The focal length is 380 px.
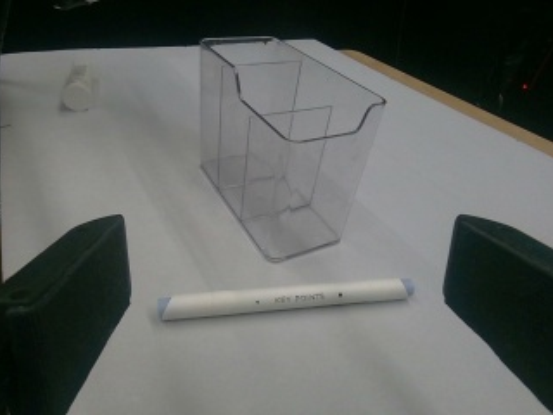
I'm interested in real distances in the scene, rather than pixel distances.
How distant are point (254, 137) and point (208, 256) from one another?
0.262 feet

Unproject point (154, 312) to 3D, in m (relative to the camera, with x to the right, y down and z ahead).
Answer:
(-0.065, 0.056, 0.196)

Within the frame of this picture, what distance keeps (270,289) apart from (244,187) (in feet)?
0.228

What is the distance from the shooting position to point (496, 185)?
0.355 metres

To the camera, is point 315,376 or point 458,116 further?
point 458,116

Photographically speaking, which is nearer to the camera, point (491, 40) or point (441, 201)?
point (441, 201)

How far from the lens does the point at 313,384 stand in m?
0.178

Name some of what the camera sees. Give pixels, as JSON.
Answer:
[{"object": "clear plastic compartment box", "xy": [282, 144]}]

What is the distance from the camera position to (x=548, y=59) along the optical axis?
179.4cm

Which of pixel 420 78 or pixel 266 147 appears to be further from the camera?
pixel 420 78

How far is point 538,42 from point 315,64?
6.646 feet

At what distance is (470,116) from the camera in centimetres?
53.0

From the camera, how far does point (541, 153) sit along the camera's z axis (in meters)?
0.426

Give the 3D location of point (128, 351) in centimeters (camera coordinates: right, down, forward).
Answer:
(-7.2, 7.0, 17.6)

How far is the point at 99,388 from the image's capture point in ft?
0.527

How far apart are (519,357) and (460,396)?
0.131 m

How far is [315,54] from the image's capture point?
0.613 metres

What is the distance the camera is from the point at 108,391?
0.525ft
